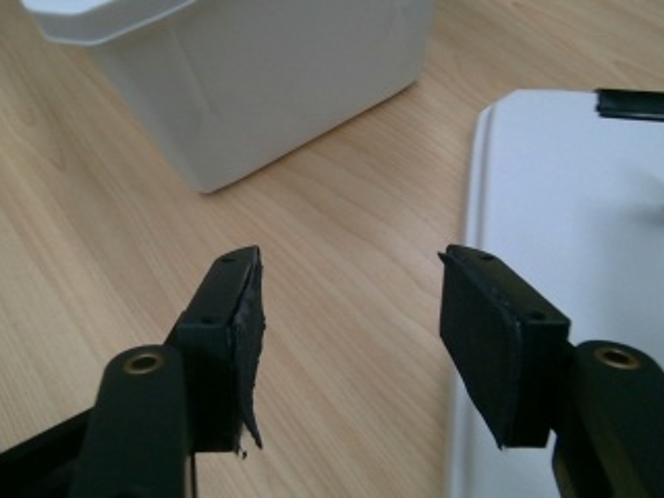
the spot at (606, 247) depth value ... 19.7cm
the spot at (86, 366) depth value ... 21.7cm
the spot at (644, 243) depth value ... 19.7cm
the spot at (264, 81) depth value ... 19.8cm
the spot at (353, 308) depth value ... 22.1cm
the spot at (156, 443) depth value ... 5.2cm
